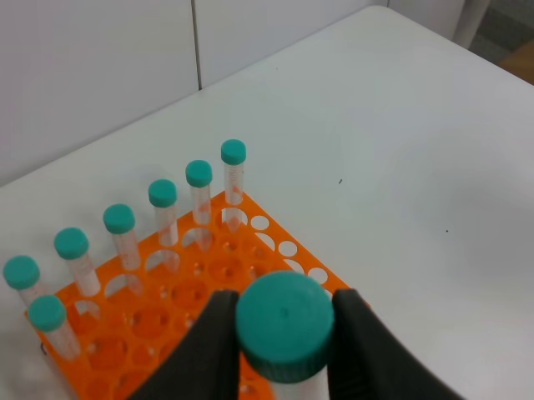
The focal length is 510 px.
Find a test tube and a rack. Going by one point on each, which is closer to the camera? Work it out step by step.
Test tube: at (285, 326), depth ≈ 10.0 cm
Rack: at (188, 295), depth ≈ 40.0 cm
Compare the depths: 10.0 < 40.0
Answer: test tube
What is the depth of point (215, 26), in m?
0.550
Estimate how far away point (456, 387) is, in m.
0.385
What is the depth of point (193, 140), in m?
0.541
